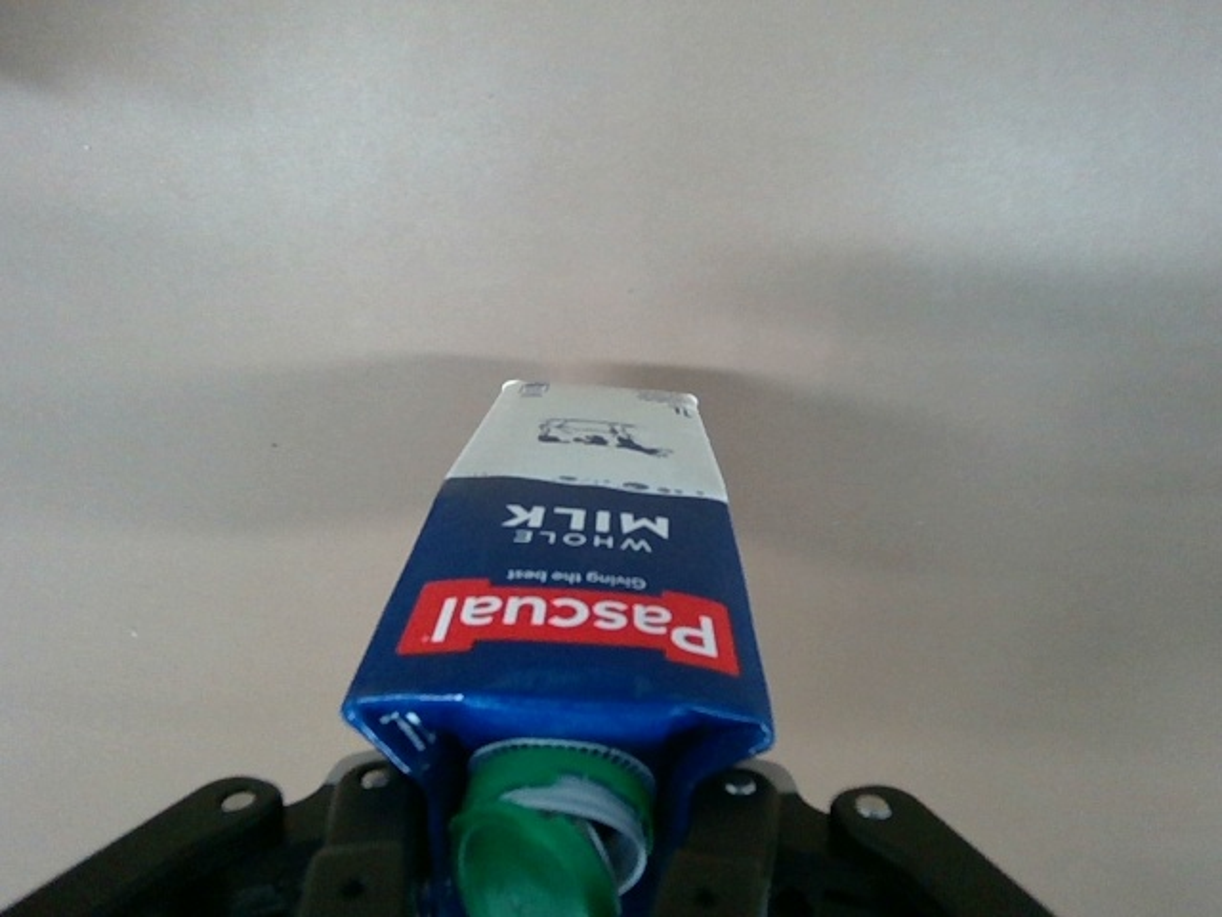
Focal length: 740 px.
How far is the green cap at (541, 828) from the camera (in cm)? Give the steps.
Real size ≈ 3.2 cm
Opposite edges: (449, 828), (652, 828)
Size in the image = 652 − 449 = 203 px
Distance = focal length × real size / size in the image = 740 × 3.2 / 203 = 11.7 cm
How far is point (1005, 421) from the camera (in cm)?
39.1
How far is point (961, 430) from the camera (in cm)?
39.2
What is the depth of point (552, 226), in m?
0.357
